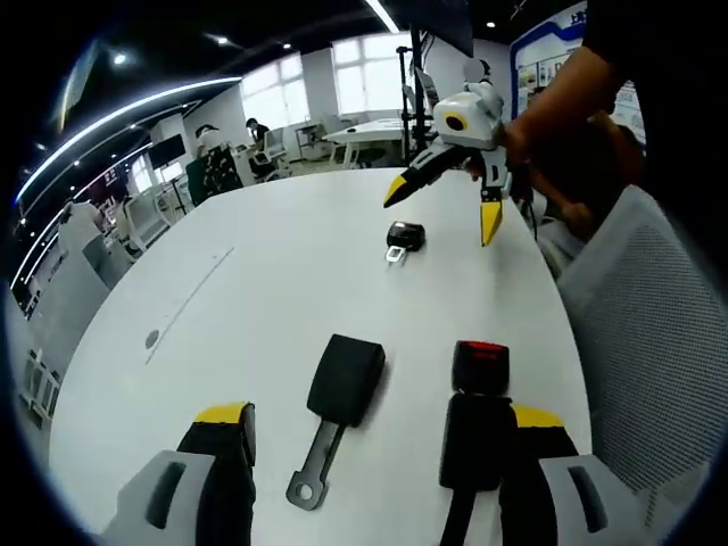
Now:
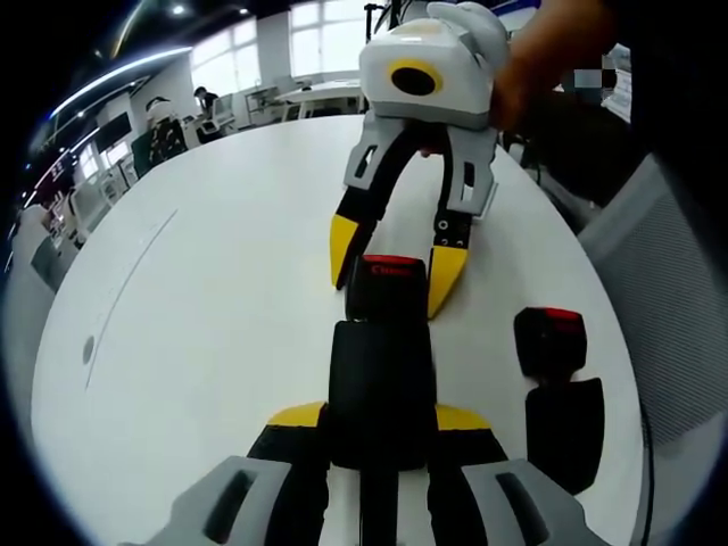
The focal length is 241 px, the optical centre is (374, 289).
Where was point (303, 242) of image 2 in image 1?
[328, 282]
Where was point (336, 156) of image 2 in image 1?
[364, 211]
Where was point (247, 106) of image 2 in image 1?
[297, 140]
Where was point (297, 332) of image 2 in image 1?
[314, 338]
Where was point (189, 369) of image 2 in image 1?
[240, 354]
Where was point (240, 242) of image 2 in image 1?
[285, 277]
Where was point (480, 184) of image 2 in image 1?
moved
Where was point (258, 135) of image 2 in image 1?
[305, 183]
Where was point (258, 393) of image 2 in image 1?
[284, 371]
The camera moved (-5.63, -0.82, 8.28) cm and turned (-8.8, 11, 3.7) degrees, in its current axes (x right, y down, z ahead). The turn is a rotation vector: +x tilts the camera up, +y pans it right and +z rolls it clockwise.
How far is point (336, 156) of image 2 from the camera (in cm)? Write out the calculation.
Same point in image 1: (364, 211)
Lens distortion: too large to triangulate
Depth: about 32.7 cm
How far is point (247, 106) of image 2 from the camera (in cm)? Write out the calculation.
Same point in image 1: (297, 140)
Lens distortion: too large to triangulate
Depth: about 277.4 cm
